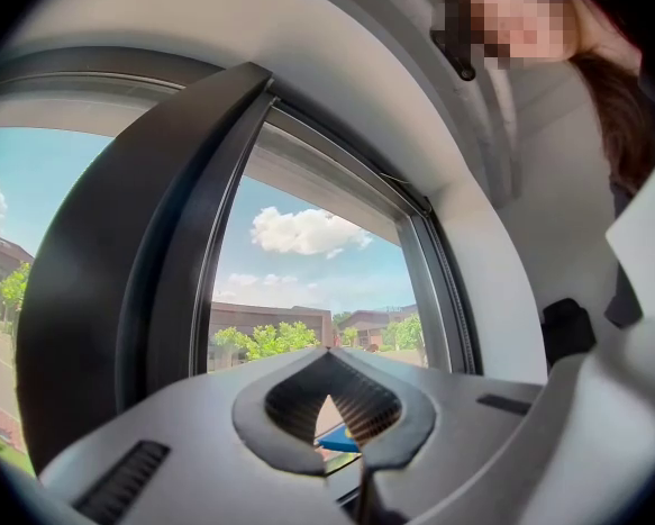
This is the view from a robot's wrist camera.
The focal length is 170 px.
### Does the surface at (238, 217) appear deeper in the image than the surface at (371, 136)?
no

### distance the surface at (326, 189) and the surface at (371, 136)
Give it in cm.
25.0 cm

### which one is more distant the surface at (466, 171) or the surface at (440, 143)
the surface at (466, 171)

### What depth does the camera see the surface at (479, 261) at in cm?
57.6 cm

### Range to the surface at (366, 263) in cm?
60.2 cm

